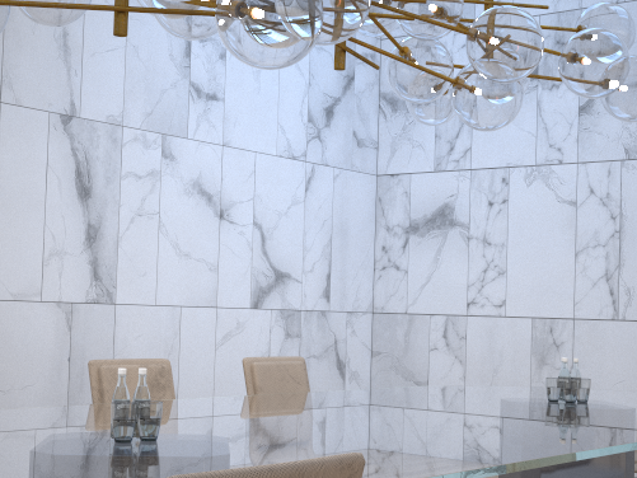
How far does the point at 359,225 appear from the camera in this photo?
10.1 m

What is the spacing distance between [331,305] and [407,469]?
22.3 ft

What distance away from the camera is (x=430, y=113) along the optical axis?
18.2 ft

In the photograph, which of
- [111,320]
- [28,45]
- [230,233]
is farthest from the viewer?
[230,233]

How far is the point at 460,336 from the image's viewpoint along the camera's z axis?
9.58 m

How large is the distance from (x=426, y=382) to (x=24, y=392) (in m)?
3.77

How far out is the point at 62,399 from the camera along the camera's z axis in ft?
24.7

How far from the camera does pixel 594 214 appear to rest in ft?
29.1

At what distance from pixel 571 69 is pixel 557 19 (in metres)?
4.95

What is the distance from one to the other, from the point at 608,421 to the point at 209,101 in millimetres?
4913

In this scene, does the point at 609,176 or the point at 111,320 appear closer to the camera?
the point at 111,320

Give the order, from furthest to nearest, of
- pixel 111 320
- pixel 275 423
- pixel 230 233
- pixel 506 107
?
pixel 230 233
pixel 111 320
pixel 506 107
pixel 275 423

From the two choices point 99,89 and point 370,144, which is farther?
point 370,144

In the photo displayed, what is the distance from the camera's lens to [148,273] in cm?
812

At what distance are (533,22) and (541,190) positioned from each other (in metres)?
5.24

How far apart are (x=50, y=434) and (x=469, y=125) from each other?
2.00m

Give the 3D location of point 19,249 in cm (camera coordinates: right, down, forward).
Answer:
(-192, 7, 729)

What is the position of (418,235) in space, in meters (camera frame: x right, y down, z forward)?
(0.89, -0.03, 9.94)

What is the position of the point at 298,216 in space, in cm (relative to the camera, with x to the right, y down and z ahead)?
(-17, -18, 942)

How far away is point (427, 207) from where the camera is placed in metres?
9.89

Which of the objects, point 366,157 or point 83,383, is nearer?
point 83,383

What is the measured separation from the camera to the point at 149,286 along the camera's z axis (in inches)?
320

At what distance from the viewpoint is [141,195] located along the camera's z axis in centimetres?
809
